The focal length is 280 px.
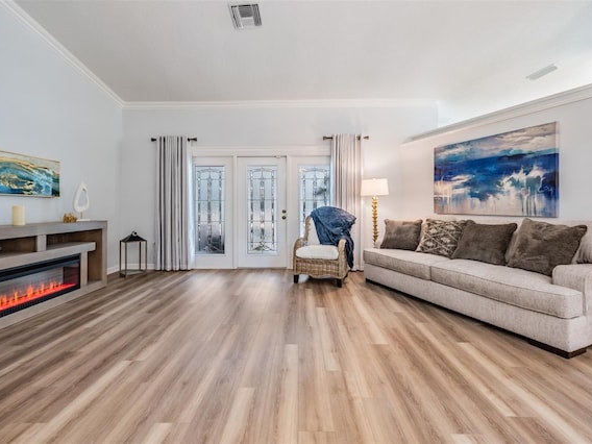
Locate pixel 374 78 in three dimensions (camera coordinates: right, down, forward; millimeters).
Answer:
(1146, -2075, 4093)

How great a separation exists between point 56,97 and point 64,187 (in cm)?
108

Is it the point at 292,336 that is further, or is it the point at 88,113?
the point at 88,113

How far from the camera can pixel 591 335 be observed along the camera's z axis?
2059 millimetres

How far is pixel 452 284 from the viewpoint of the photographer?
2.78 metres

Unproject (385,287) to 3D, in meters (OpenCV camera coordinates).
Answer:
(1.20, 0.88, 3.80)

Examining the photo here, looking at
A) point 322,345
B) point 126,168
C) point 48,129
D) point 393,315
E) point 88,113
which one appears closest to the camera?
point 322,345

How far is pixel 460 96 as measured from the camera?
4.66 metres

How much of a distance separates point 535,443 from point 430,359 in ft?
2.40

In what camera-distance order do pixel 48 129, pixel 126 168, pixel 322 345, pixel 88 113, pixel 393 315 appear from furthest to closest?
pixel 126 168 > pixel 88 113 > pixel 48 129 > pixel 393 315 > pixel 322 345

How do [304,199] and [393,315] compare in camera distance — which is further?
[304,199]

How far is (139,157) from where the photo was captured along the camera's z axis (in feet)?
16.3

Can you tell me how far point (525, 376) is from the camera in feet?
5.73

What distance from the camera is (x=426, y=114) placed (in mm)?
4908

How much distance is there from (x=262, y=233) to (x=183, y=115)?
8.21 feet

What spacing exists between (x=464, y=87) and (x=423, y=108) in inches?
27.0

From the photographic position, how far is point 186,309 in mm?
2995

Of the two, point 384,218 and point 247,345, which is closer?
point 247,345

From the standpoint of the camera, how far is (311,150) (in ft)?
16.2

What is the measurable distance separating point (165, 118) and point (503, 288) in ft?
17.6

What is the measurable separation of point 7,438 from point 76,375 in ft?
1.64

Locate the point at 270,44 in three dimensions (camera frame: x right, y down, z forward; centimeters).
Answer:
(-29, -204, 325)

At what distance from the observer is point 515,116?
11.0 ft
